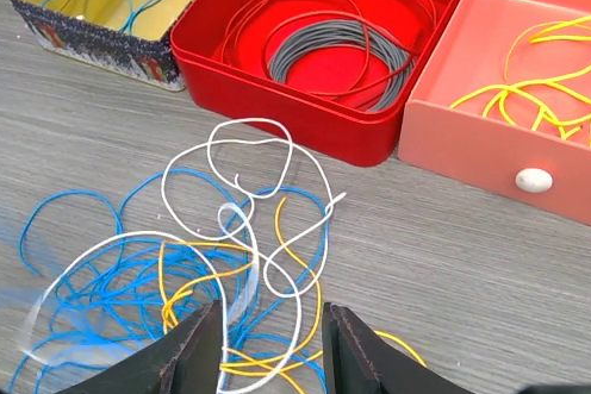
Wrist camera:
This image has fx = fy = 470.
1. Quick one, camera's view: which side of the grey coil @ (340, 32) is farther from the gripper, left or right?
right
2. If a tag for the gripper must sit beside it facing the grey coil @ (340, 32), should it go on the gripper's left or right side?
right
